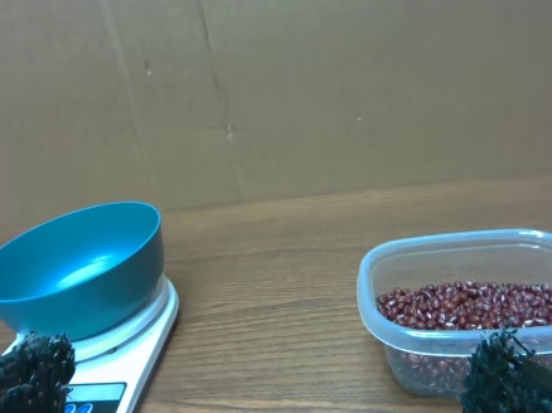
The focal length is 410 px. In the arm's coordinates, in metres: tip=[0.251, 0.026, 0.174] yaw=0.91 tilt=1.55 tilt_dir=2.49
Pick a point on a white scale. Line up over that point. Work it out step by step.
White scale: at (116, 355)
Spot straight below the gripper: below the image
Gap right in the image ~ -0.165 m
Gap up in the image ~ 0.185 m
Image right, in the arm's axes = (cos(yaw), sin(yaw)) = (cos(0.91), sin(0.91)) = (0.614, 0.790)
Image up, in the arm's axes = (-sin(yaw), cos(yaw)) = (-0.790, 0.614)
Move = gap right * image right + gap up * image up = -0.165 * (0.614, 0.790) + 0.185 * (-0.790, 0.614) = (-0.247, -0.017) m
New position = tip + move = (0.251, 0.026) + (-0.247, -0.017) = (0.004, 0.009) m
Distance to move = sqrt((-0.247)**2 + (-0.017)**2) = 0.248 m
Lined up to begin with (within 0.02 m)? 0.248 >= 0.02, so no
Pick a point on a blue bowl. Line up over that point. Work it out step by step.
Blue bowl: at (107, 248)
Spot straight below the gripper: below the image
Gap right in the image ~ -0.214 m
Gap up in the image ~ 0.318 m
Image right, in the arm's axes = (cos(yaw), sin(yaw)) = (cos(0.91), sin(0.91)) = (0.614, 0.790)
Image up, in the arm's axes = (-sin(yaw), cos(yaw)) = (-0.790, 0.614)
Move = gap right * image right + gap up * image up = -0.214 * (0.614, 0.790) + 0.318 * (-0.790, 0.614) = (-0.383, 0.026) m
New position = tip + move = (0.251, 0.026) + (-0.383, 0.026) = (-0.132, 0.052) m
Distance to move = sqrt((-0.383)**2 + 0.026**2) = 0.384 m
Lined up to begin with (within 0.02 m)? 0.384 >= 0.02, so no
